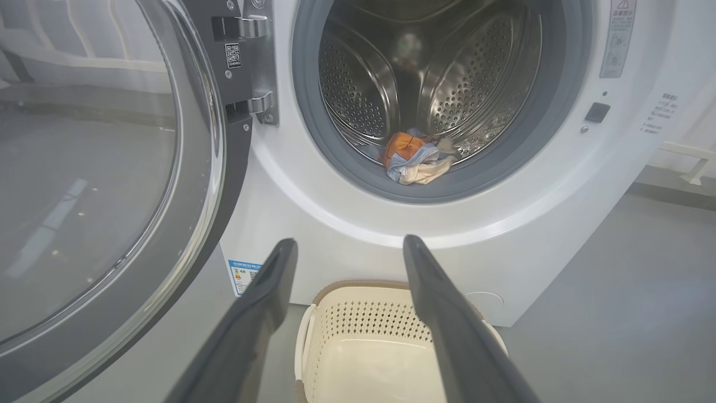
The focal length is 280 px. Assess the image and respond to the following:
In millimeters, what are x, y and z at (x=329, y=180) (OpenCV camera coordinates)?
(-41, -19, 378)

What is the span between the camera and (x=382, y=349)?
0.502 metres

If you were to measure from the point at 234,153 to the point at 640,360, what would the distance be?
82.2cm

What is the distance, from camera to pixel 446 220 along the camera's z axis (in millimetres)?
410

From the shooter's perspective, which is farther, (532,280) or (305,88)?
(532,280)

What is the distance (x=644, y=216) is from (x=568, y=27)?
114.4 cm

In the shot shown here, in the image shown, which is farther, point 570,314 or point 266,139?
point 570,314

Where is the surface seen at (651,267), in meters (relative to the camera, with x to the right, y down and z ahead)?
(0.846, 0.210, 0.749)

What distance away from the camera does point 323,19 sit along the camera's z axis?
0.270 meters

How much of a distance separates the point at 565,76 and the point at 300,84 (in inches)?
11.46

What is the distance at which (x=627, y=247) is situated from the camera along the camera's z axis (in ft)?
2.674

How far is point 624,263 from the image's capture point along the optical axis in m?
0.746

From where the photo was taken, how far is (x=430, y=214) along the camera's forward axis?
0.407 m

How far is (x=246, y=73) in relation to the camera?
0.853 ft

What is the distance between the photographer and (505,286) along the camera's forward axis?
0.468 m

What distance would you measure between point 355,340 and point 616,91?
0.531 meters

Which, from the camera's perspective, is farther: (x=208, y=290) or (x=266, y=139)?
(x=208, y=290)

